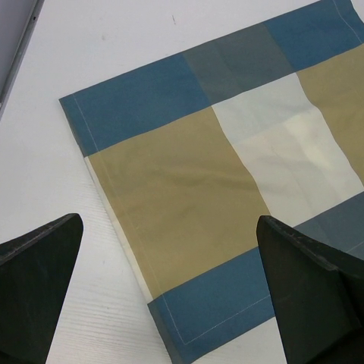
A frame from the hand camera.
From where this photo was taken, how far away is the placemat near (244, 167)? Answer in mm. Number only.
386
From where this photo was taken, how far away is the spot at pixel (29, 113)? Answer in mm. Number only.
391
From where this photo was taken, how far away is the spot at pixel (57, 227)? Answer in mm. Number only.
120
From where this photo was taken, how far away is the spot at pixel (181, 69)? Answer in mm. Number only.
418
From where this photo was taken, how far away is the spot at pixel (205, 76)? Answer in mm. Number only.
418
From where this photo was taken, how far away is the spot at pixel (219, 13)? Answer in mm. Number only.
448
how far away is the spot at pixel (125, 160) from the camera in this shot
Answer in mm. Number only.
381
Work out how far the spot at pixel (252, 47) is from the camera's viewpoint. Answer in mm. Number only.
435
